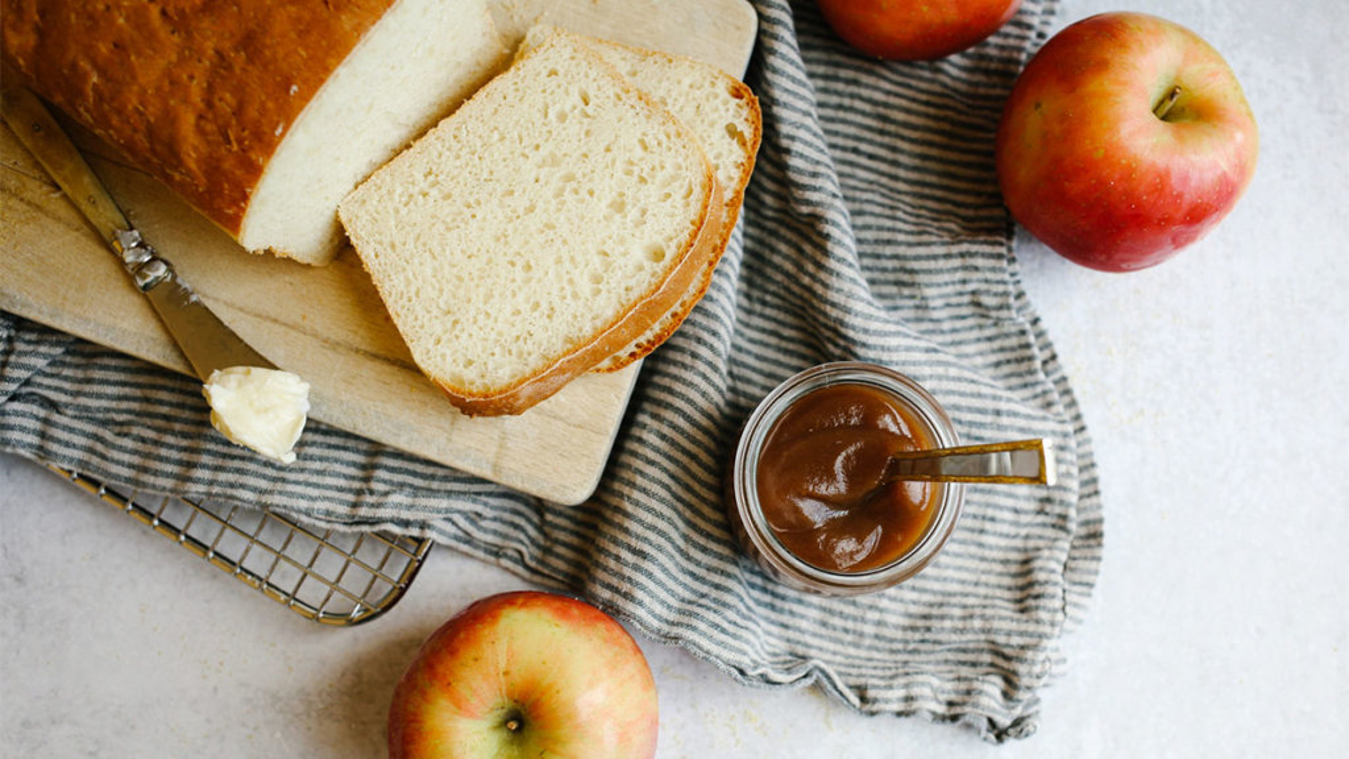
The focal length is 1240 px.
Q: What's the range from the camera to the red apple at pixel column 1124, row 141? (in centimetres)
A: About 36.5cm from the camera.
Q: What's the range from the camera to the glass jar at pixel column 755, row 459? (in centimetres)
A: About 36.5cm from the camera.
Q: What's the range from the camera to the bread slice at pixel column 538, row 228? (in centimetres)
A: About 36.7cm from the camera.
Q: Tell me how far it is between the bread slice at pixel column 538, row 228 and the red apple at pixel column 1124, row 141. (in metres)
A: About 0.175m.
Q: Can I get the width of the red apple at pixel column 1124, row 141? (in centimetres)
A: I'd put it at 7.9cm.
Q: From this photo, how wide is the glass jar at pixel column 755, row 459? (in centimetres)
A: I'd estimate 7.0cm.
